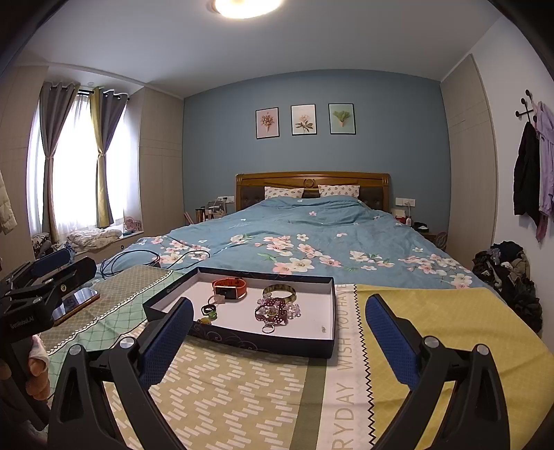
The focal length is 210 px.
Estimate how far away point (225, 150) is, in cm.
257.8
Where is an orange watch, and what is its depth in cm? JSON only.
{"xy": [231, 288], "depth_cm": 37.4}
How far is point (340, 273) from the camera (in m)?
0.66
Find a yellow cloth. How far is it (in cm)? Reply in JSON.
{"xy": [453, 310], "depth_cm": 27.4}
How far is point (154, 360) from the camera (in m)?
0.06
